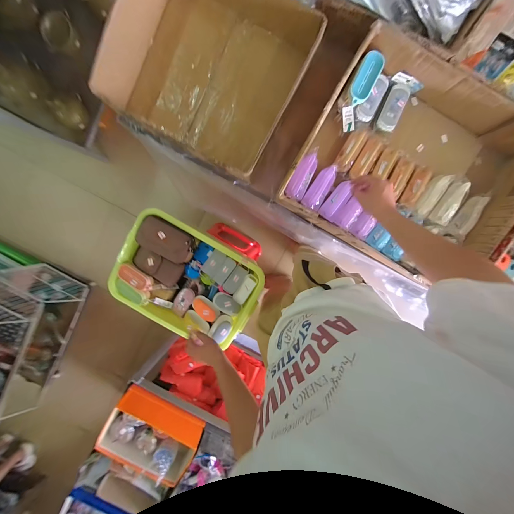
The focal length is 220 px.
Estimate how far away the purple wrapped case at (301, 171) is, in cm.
66.0
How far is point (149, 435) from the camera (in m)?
0.772
